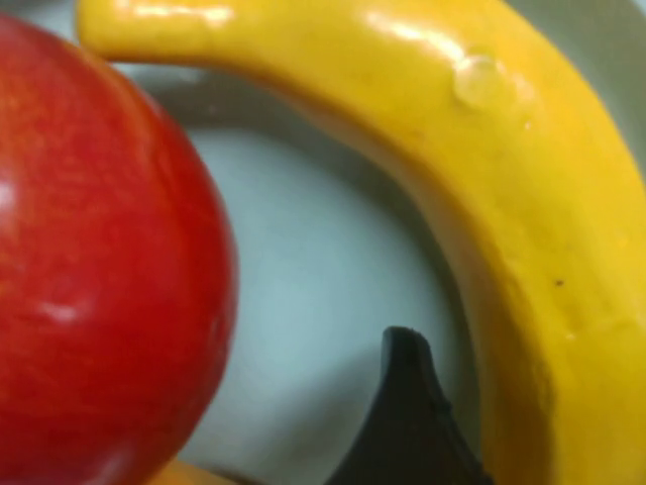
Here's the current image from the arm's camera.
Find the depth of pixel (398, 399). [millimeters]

Estimated at 83 millimeters.

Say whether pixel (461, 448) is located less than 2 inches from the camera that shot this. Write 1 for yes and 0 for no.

0

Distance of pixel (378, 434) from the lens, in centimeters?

Somewhere near 7.5 centimeters.

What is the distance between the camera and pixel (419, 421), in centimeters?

7.7 centimeters from the camera.

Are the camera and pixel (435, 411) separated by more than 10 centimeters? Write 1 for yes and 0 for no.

0

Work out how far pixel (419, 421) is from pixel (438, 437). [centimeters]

Straight line: 0.4 centimeters.

